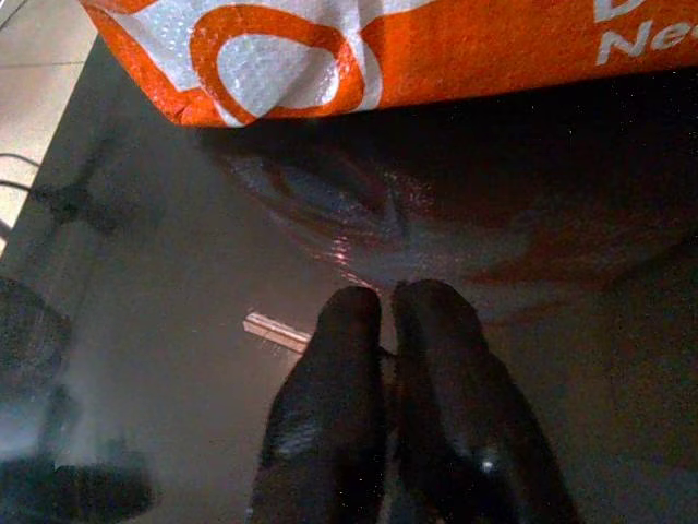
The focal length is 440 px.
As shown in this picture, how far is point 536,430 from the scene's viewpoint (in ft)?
0.20

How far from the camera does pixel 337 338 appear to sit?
0.07m

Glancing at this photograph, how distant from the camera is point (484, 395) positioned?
2.42 inches

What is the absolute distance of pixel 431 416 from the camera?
62 millimetres

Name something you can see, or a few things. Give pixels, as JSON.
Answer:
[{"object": "key blade", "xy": [275, 330]}]

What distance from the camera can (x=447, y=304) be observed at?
8.1 centimetres

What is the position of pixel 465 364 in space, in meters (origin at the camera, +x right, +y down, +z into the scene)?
(0.017, 0.016, 0.066)

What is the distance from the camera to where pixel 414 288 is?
0.295ft

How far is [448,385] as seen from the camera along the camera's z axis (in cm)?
6.3

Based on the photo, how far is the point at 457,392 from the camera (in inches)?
2.44

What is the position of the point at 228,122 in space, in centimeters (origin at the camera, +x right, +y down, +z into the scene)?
(-5.1, -5.6, 18.6)
